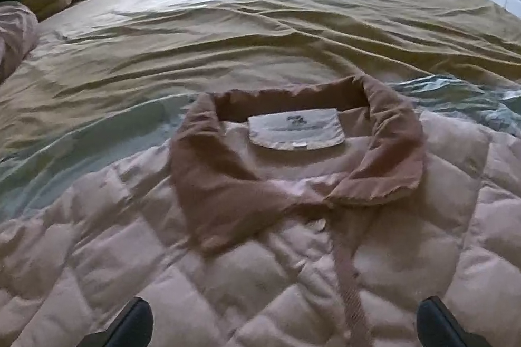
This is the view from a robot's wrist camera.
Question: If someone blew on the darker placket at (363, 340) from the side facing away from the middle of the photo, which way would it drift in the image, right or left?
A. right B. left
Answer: B

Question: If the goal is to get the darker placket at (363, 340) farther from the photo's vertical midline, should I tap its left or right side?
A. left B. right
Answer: A

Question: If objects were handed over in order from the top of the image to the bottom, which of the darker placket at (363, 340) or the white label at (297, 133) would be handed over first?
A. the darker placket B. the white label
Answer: B

